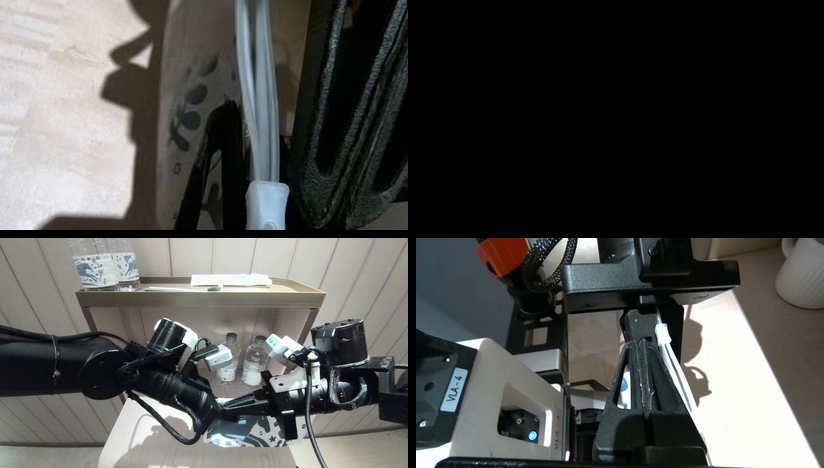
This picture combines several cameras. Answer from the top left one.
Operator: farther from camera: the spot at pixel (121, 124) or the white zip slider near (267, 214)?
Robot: the spot at pixel (121, 124)
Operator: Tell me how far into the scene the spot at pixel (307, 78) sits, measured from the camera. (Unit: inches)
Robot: around 3.2 in
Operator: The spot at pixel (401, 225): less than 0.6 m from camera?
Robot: yes
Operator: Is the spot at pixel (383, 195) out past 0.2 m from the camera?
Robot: no
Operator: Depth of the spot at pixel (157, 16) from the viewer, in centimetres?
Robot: around 29.1 cm
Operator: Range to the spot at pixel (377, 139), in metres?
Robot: around 0.076 m
